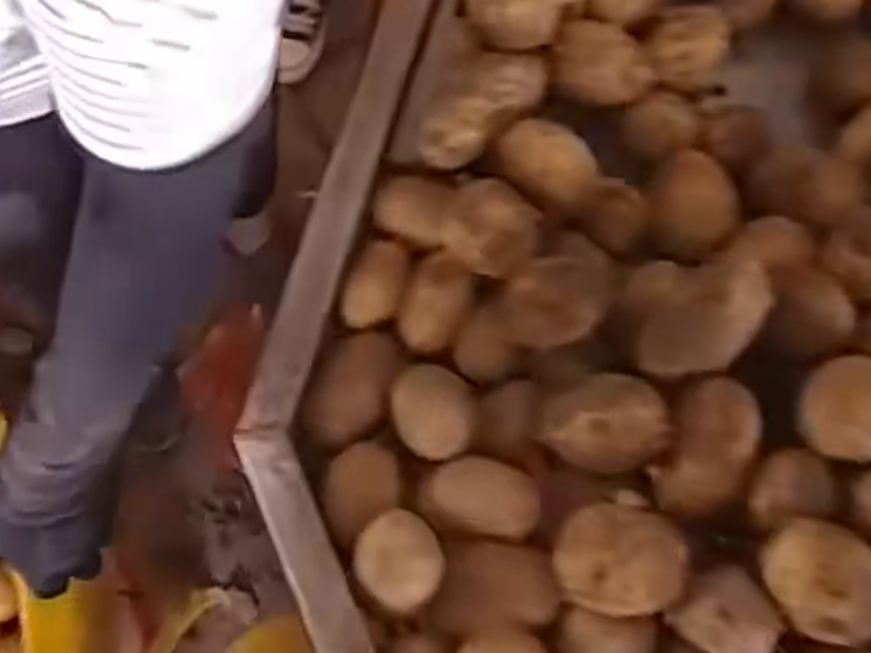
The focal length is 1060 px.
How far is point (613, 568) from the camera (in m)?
0.49
